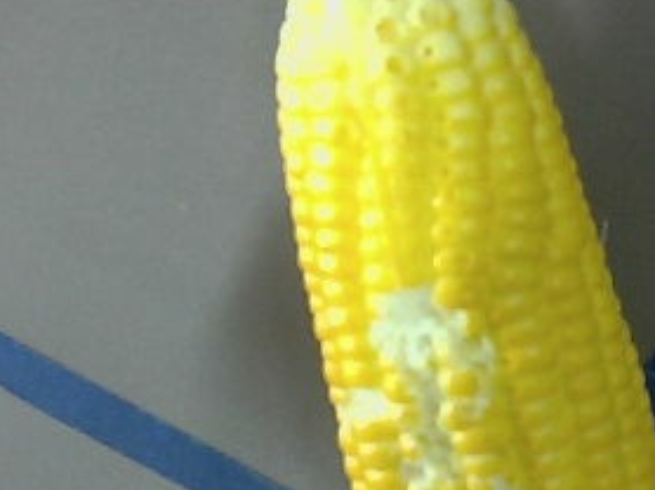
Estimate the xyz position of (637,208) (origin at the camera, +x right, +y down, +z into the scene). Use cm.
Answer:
(5.5, -0.7, 19.0)

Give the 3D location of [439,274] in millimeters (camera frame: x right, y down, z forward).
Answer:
(16, 4, 153)

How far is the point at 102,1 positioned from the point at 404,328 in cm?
8.3

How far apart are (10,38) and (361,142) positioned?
7.7cm

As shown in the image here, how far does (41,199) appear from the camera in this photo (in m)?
0.206

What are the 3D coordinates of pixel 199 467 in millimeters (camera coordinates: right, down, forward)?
(-24, 42, 211)

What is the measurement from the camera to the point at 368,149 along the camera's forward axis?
15.4 cm

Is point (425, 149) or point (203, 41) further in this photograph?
point (203, 41)

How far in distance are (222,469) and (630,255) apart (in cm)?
8.7

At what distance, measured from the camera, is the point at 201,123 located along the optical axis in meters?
0.199

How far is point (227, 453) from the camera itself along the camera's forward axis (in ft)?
0.690

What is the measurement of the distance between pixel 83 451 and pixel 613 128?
0.116m

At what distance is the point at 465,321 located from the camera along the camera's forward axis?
153 millimetres

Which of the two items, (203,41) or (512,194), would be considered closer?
(512,194)

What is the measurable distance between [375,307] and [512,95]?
3.6cm

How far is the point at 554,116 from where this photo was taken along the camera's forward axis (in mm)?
161

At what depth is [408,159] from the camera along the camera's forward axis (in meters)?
0.152

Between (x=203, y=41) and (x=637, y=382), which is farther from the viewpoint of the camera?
(x=203, y=41)

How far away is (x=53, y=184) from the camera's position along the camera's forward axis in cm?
20.5

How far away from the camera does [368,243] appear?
156 millimetres
